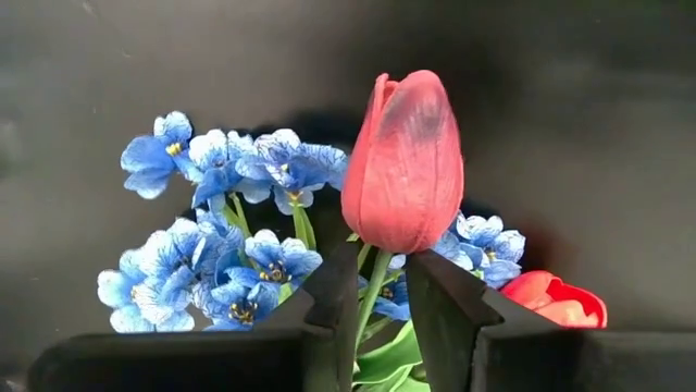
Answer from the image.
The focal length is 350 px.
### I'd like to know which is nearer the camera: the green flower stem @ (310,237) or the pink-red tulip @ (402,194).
The pink-red tulip

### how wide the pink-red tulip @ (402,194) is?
3.0 cm

